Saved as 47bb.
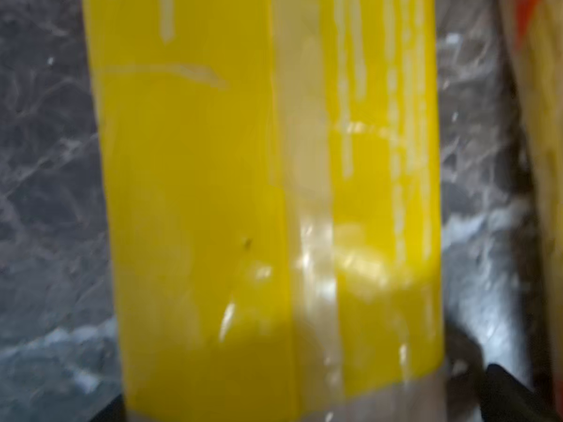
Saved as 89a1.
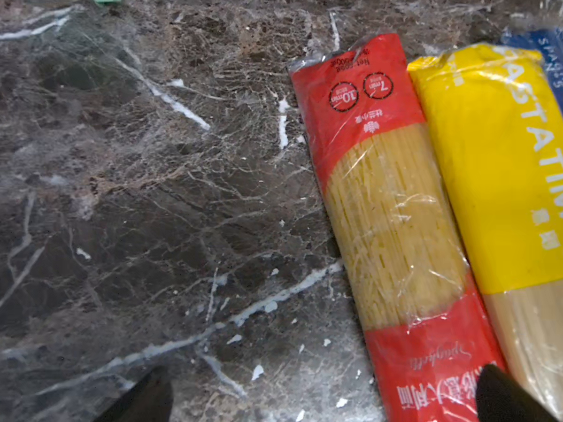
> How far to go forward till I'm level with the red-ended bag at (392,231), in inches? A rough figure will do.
4in
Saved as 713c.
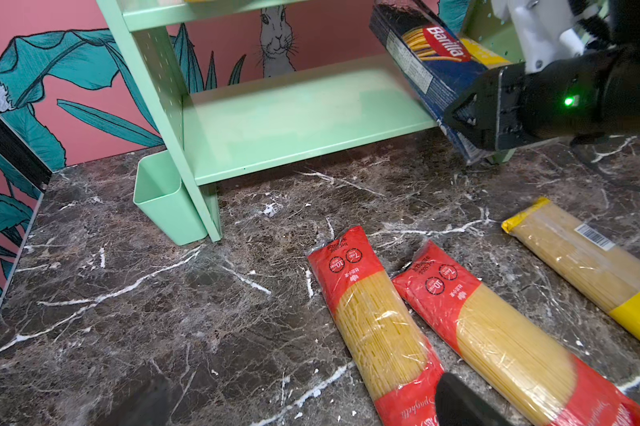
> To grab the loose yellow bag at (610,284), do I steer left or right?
right
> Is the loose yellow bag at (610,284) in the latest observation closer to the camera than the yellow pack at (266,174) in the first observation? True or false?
false
